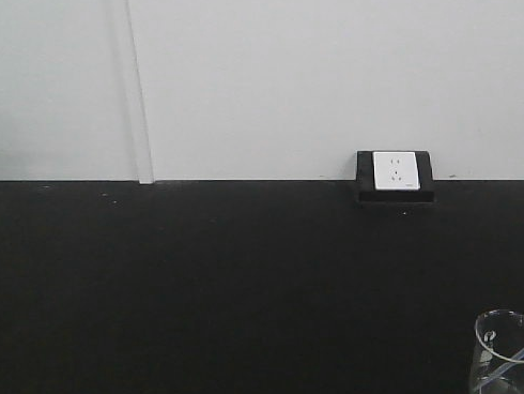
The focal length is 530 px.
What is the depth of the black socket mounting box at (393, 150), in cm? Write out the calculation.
Opposite edges: (356, 151), (430, 150)
Real span ≈ 15.0 cm
Span in the image = √((430 - 356)² + (151 - 150)²) = 74 px
Depth = focal length · real span / span in the image = 530 · 15.0 / 74 = 107.4 cm
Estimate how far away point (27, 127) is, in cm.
105.4
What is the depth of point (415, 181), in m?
1.02
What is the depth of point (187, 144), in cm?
106.6
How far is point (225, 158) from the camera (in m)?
1.08
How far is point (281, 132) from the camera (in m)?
1.06
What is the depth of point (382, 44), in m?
0.99
